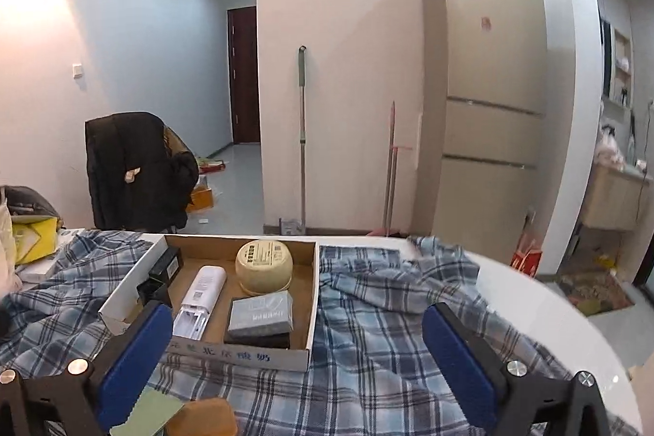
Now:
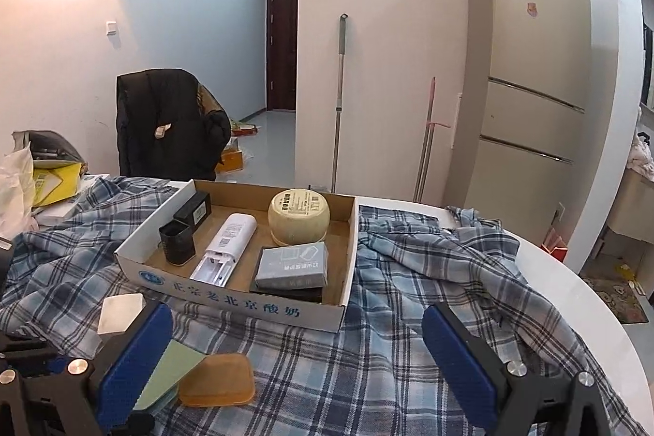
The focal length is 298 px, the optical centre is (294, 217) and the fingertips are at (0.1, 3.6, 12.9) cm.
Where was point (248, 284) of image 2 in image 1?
[222, 335]
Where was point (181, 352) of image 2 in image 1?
[168, 399]
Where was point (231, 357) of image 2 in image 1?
[213, 402]
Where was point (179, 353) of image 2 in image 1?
[166, 400]
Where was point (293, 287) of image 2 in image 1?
[262, 334]
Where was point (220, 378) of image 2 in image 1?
[205, 420]
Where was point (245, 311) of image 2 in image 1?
[222, 359]
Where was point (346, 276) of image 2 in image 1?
[310, 319]
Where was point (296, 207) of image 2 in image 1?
[260, 258]
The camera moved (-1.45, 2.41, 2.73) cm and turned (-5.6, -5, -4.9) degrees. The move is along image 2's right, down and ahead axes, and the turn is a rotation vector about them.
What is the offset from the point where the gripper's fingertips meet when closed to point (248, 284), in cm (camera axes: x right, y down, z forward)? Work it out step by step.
Same point in image 1: (222, 335)
Lens distortion: too large to triangulate
Estimated depth ~ 29.9 cm
Right of the camera ~ -4.8 cm
Down from the camera ~ 6.9 cm
From the fingertips = (right, down, depth) - fingertips = (-4.8, 6.9, 29.9) - (0.1, 3.6, 12.9) = (-4.9, 3.3, 17.0) cm
Between the fingers? no
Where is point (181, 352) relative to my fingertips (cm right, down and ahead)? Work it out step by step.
Same point in image 1: (168, 399)
Lens distortion: too large to triangulate
Estimated depth ~ 20.0 cm
Right of the camera ~ -8.7 cm
Down from the camera ~ 10.3 cm
From the fingertips = (right, down, depth) - fingertips = (-8.7, 10.3, 20.0) - (0.1, 3.6, 12.9) = (-8.8, 6.7, 7.1) cm
Between the fingers? no
